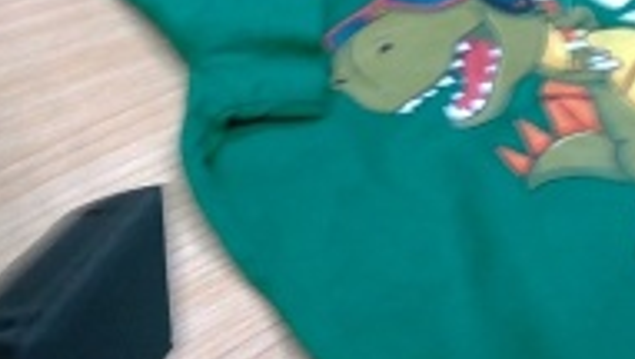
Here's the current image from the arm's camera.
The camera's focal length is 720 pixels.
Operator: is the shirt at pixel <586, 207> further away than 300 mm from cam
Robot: no
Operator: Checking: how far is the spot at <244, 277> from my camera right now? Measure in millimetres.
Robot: 213 mm
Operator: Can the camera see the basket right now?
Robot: no
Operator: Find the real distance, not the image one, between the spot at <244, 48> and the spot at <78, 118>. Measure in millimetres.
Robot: 64 mm
